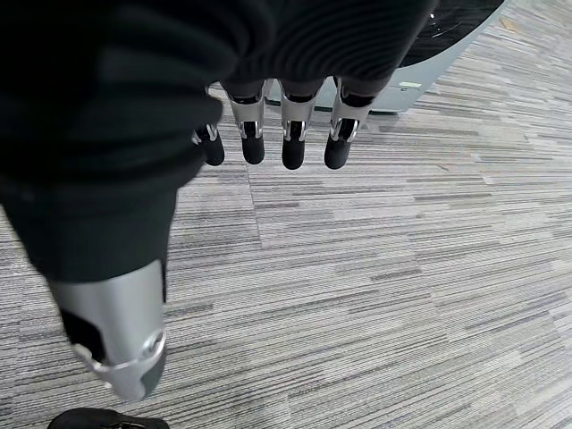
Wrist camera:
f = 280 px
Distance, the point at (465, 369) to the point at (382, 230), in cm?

40.9 centimeters

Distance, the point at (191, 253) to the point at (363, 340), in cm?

45.0 centimeters

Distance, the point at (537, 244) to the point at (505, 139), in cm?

48.6 centimeters

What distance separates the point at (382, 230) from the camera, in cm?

81.8 centimeters

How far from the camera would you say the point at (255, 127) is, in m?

0.160 meters

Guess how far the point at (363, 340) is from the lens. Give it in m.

0.670 meters

